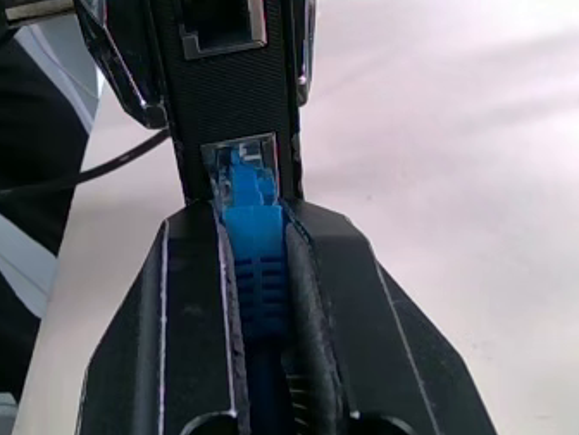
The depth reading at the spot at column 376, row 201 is 29.2cm.
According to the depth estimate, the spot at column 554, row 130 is 28.8cm from the camera.
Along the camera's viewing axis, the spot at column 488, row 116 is 30.9cm out.
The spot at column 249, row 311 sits 8.2cm from the camera.
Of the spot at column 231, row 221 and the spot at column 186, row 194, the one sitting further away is the spot at column 186, row 194.
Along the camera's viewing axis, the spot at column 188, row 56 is 9.6cm out.
